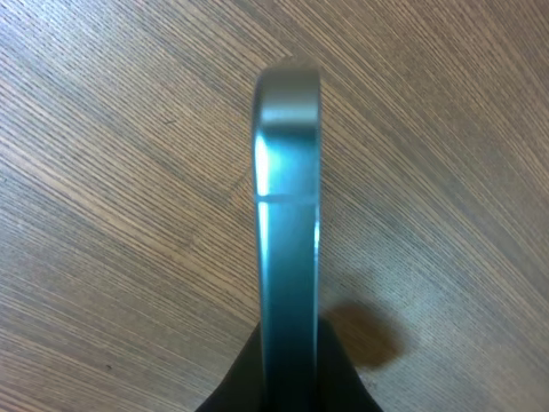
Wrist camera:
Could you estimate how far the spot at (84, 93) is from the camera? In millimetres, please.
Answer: 200 millimetres or so.
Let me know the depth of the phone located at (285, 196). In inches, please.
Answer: It's about 2.3 inches away.
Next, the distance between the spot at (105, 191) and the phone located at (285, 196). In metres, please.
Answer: Around 0.185 metres.
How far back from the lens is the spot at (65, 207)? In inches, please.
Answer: Estimated at 8.4 inches.
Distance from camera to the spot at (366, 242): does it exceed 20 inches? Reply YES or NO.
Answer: NO
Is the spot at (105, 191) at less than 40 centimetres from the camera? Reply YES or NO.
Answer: YES
